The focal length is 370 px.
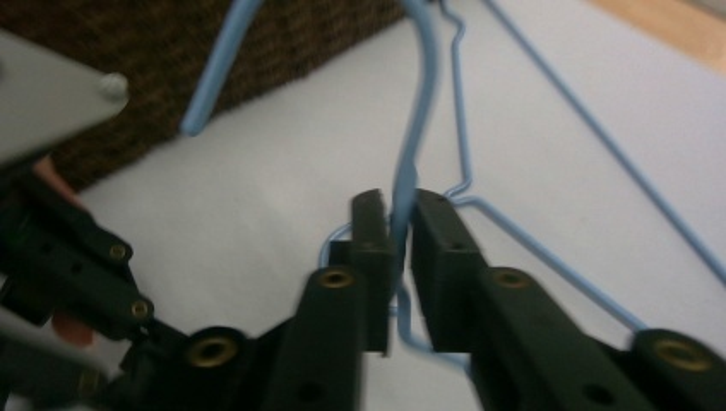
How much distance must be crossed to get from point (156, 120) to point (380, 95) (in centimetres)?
14.5

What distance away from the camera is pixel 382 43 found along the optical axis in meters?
0.285

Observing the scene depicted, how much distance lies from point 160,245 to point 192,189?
0.039 metres

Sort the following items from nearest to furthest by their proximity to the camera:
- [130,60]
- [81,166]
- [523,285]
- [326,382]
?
[326,382] → [523,285] → [130,60] → [81,166]

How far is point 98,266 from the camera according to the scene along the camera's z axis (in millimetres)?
135

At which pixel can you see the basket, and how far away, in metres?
(283, 43), 0.240 metres

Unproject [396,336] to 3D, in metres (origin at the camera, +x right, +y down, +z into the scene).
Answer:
(0.017, 0.067, 0.188)

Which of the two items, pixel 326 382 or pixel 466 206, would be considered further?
pixel 466 206

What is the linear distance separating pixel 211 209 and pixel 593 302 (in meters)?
0.218

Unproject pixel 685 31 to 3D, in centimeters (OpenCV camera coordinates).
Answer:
(27.2, -14.6, 31.2)

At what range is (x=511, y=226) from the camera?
0.212 m

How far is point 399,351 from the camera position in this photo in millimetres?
184

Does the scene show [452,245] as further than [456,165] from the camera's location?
No

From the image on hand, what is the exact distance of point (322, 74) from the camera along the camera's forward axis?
0.890 ft

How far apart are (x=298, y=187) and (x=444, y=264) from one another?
0.166 m

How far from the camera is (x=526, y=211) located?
218 millimetres

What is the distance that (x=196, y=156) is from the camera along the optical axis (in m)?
0.240

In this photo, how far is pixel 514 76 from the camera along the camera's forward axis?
26.7 centimetres
